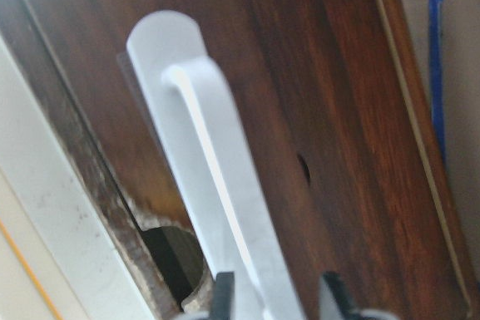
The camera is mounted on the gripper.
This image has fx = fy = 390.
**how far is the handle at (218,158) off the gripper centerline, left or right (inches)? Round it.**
left 1

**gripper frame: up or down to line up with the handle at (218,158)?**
up

